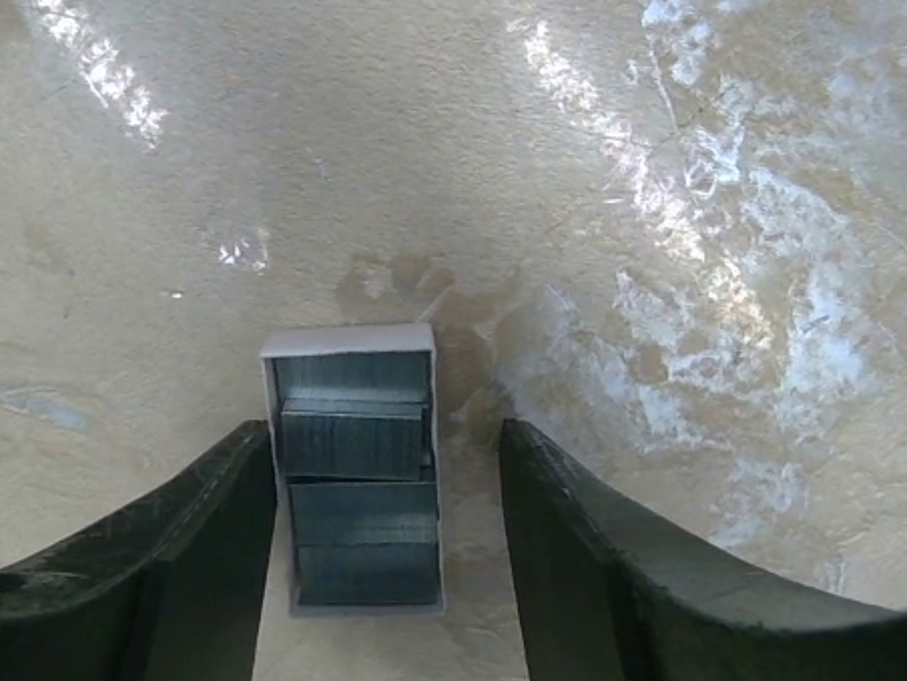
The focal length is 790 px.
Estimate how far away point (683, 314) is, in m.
0.143
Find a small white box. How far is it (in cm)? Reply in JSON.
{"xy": [350, 390], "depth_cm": 13.9}
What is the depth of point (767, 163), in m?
0.135
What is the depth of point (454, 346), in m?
0.147
